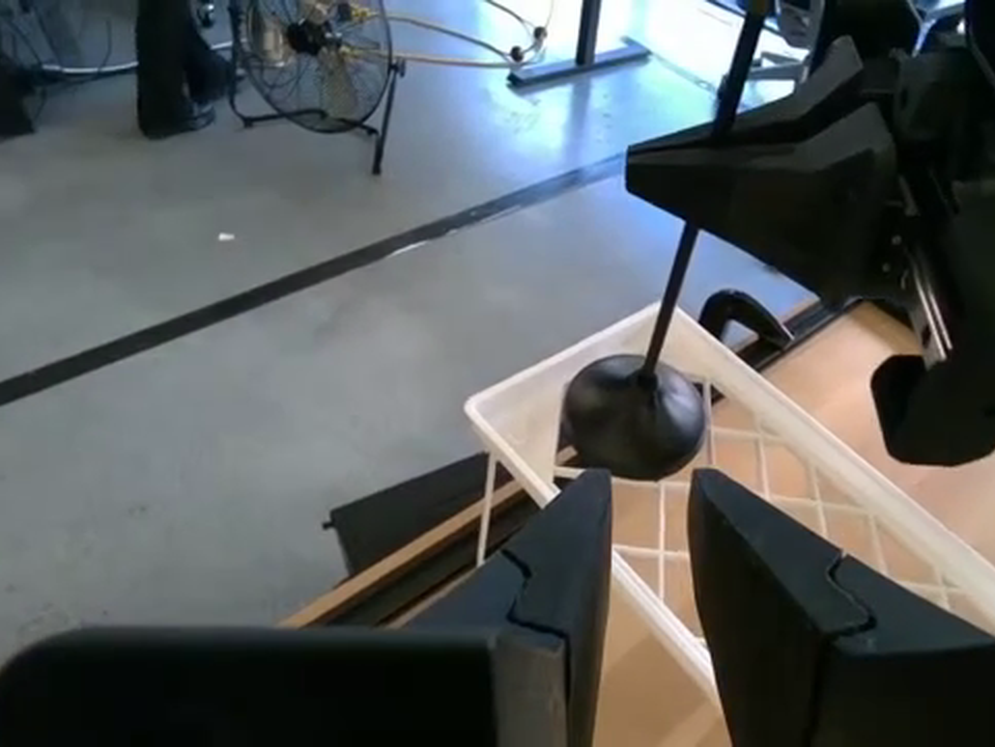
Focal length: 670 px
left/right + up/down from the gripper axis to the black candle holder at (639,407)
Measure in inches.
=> 0.6 inches right / 2.4 inches down
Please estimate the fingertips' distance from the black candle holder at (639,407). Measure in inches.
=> ~7.8 inches
